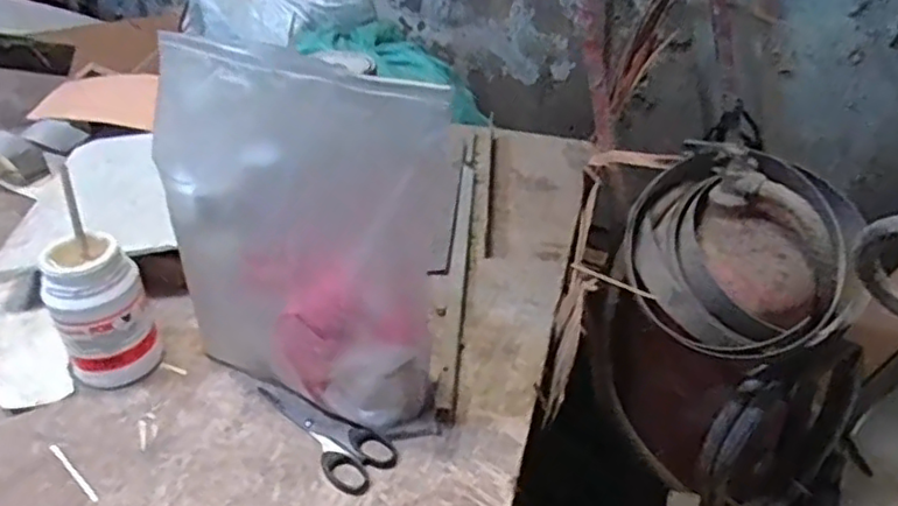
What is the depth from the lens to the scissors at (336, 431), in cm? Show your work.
Edge pixels: (257, 389), (398, 460)
Actual span across the view ≈ 14.1 cm
Span in pixels = √((398 − 257)² + (460 − 389)²) = 158 px
Focal length ≈ 710 px
Depth = focal length × actual span ÷ span in pixels = 710 × 14.1 ÷ 158 = 63.4 cm
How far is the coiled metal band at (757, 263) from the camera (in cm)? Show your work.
Edge pixels: (619, 251), (852, 251)
Actual span across the view ≈ 29.5 cm
Span in pixels = 852 − 619 = 233 px
Depth = focal length × actual span ÷ span in pixels = 710 × 29.5 ÷ 233 = 89.9 cm
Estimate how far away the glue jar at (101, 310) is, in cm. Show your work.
Edge pixels: (69, 236), (120, 387)
Actual span across the view ≈ 14.6 cm
Span in pixels = √((120 − 69)² + (387 − 236)²) = 159 px
Depth = focal length × actual span ÷ span in pixels = 710 × 14.6 ÷ 159 = 65.2 cm
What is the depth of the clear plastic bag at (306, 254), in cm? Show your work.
Edge pixels: (316, 58), (318, 405)
Actual span across the view ≈ 28.7 cm
Span in pixels = √((318 − 316)² + (405 − 58)²) = 347 px
Depth = focal length × actual span ÷ span in pixels = 710 × 28.7 ÷ 347 = 58.7 cm
